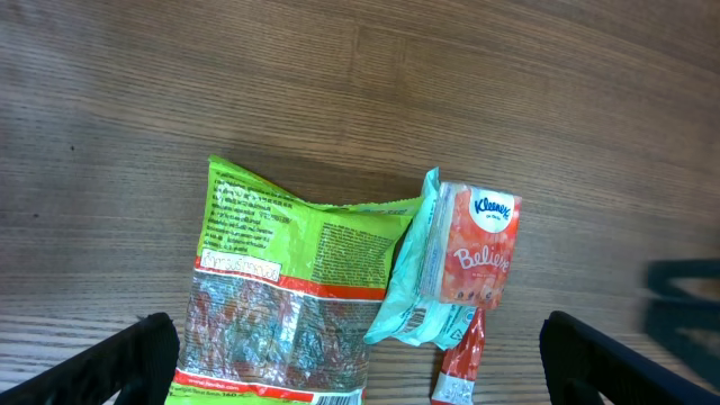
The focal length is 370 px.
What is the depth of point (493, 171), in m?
0.30
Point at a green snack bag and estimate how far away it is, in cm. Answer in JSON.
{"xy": [294, 258], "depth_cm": 23.0}
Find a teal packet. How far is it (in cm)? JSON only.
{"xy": [416, 320], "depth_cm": 24.7}
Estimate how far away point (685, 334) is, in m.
0.37
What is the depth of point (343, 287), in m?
0.24
